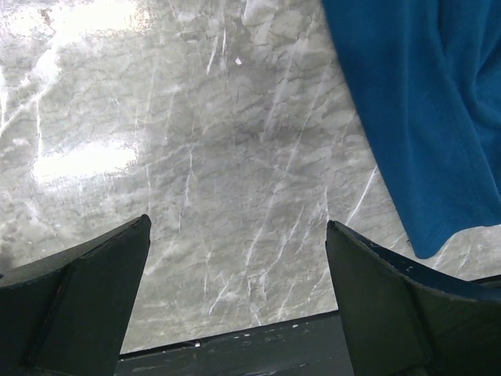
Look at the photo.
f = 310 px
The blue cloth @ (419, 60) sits 19.4 cm from the gripper's fingertips.
